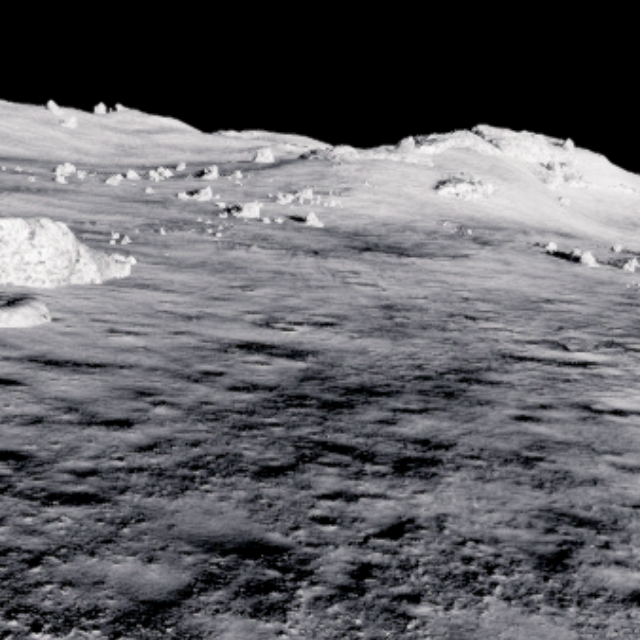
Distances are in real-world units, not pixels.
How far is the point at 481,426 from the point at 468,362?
594 cm

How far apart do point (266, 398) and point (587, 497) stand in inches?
250

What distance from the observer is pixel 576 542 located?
9.77 metres

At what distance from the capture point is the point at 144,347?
49.8 feet

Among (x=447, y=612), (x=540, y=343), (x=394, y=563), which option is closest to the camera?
(x=447, y=612)

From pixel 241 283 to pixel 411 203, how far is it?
60960 millimetres

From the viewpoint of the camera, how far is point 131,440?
32.1ft

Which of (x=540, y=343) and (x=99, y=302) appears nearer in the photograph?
(x=99, y=302)

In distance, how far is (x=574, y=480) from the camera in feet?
40.8

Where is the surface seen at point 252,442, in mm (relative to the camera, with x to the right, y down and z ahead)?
(-1256, 2244, 10809)

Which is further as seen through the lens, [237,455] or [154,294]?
[154,294]

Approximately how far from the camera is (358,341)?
20421 mm

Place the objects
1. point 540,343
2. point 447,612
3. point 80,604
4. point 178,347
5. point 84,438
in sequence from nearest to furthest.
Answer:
1. point 80,604
2. point 447,612
3. point 84,438
4. point 178,347
5. point 540,343

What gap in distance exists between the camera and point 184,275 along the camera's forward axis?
1042 inches

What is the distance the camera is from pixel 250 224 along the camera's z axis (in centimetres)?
5027

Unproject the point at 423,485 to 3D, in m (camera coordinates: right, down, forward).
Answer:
(1.68, 2.86, 10.57)

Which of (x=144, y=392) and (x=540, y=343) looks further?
(x=540, y=343)

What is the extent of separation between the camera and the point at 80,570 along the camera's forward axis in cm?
618

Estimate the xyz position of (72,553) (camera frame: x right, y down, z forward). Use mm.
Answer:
(-2870, 2729, 6446)

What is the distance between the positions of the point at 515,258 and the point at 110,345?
4666cm

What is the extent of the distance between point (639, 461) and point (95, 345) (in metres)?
12.6

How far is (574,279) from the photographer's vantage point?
4768cm

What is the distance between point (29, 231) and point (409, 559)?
15.8m
